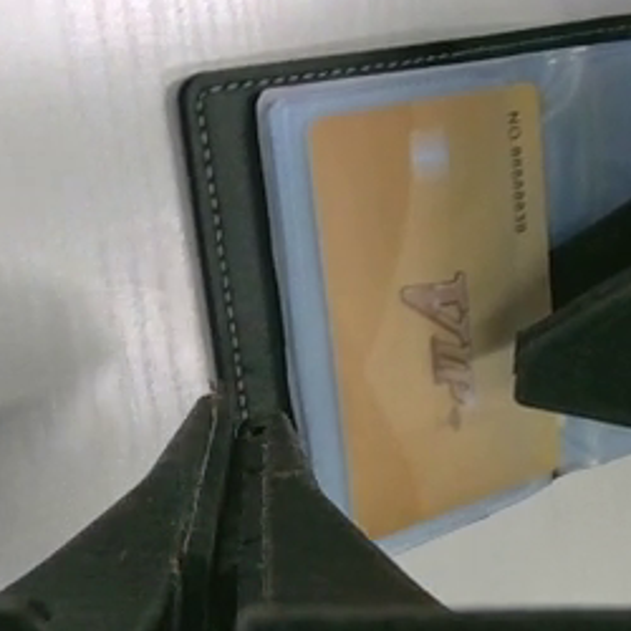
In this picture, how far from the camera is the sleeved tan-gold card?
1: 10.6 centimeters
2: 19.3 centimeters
2

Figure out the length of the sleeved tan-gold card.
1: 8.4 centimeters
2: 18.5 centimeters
1

